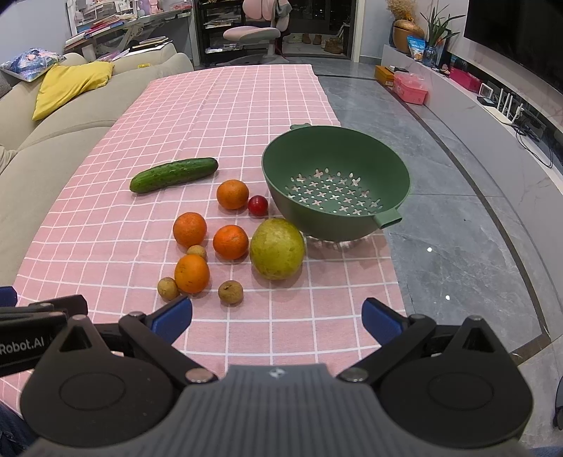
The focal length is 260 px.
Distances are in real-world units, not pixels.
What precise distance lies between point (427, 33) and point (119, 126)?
2518 mm

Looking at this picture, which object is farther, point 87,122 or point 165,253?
point 87,122

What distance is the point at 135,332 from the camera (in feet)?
0.240

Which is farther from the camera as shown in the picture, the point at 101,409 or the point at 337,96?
the point at 337,96

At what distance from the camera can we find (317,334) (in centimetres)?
27.1

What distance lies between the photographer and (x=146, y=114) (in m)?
0.640

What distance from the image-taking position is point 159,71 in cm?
103.6

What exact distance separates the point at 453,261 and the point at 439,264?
7.3cm

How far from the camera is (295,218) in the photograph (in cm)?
30.5

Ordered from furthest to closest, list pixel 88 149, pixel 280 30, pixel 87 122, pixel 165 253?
pixel 280 30
pixel 87 122
pixel 88 149
pixel 165 253

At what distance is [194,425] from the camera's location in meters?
0.039

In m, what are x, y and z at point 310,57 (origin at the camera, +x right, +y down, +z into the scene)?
(0.377, -2.015, 2.457)

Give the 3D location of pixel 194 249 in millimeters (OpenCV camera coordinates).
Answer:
(-102, 16, 315)

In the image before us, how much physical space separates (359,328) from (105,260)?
35.8cm

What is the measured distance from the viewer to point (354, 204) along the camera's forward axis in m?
0.390

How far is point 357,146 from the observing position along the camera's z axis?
387mm

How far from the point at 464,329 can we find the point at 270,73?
960 millimetres

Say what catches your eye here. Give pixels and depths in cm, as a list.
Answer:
- empty green colander [278, 169]: 38.2 cm
- small red fruit [258, 205]: 36.5 cm
- cucumber [174, 175]: 40.5 cm
- low media shelf [473, 114]: 117.0 cm
- large yellow-green pear [277, 249]: 27.4 cm
- pink checked cloth [229, 105]: 62.5 cm
